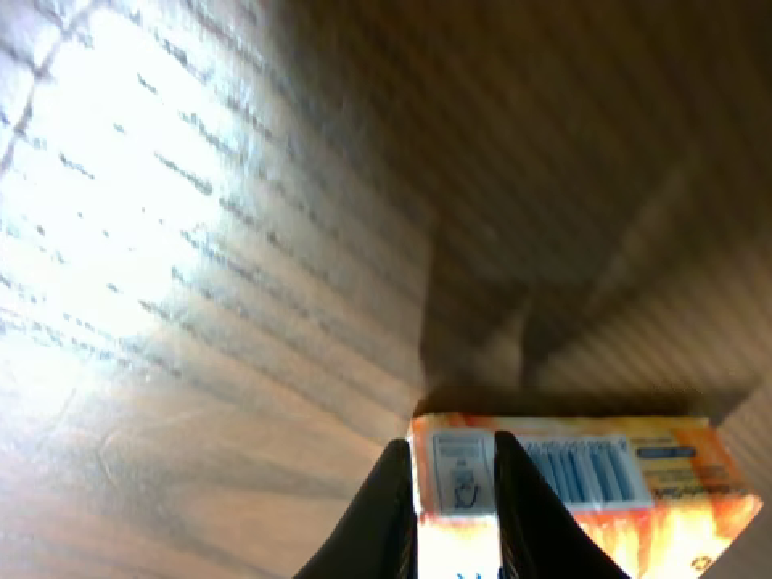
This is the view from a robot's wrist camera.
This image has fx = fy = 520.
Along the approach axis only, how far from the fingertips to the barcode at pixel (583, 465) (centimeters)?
1.2 centimeters ahead.
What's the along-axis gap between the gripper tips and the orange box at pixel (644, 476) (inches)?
I'd say 0.4 inches.
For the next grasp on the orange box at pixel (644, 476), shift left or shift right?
Going by the photo, right.
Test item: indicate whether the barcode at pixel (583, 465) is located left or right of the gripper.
Right, as far as I can tell.
